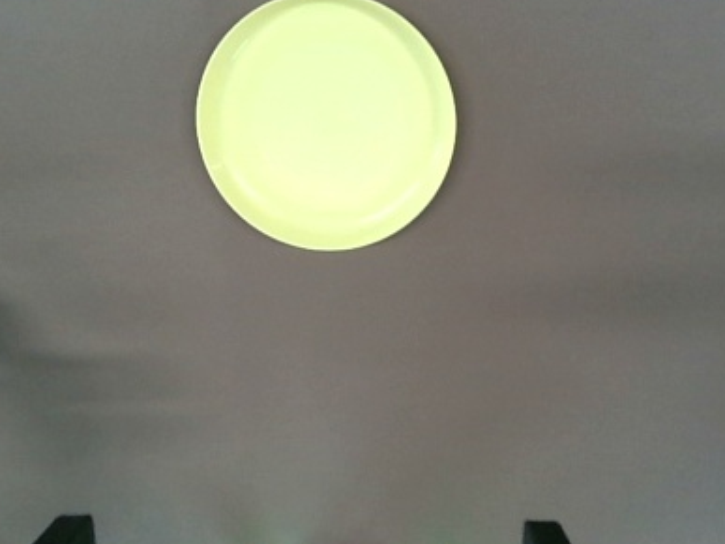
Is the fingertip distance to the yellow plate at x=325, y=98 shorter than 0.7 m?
Yes.
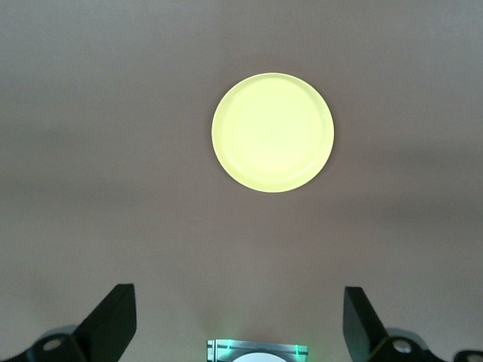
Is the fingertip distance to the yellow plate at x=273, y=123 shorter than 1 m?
Yes.
